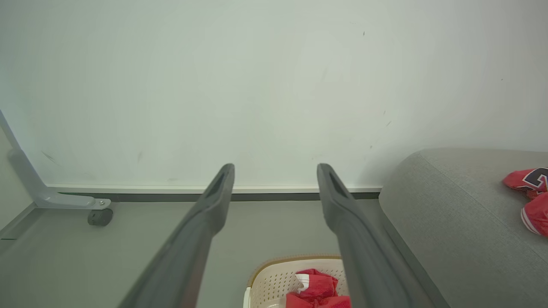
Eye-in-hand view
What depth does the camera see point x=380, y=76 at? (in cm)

I'd say 57.9 centimetres.

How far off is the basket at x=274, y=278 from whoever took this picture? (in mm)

Approximately 467 millimetres.

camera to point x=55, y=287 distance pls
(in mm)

I'd say 454 millimetres.

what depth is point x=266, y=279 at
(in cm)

Point x=266, y=279 sits about 45.7 centimetres away.

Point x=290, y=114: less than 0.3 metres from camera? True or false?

False.

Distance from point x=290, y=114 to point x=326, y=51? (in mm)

Around 190 millimetres, point to point.

